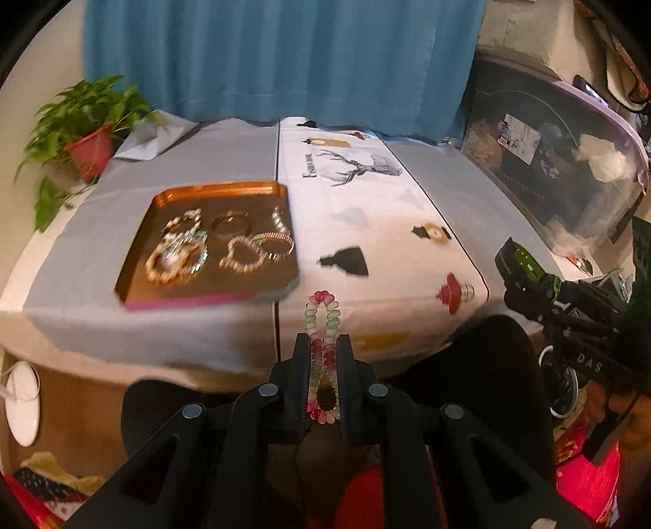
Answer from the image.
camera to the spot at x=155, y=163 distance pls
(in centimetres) 48 centimetres.
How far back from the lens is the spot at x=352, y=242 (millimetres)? 357 millimetres.
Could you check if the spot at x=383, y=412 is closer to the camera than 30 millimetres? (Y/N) N.
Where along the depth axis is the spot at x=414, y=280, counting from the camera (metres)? 0.32 metres.
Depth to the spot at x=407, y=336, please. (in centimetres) 36 centimetres.
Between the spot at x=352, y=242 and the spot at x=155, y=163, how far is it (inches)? 21 inches.
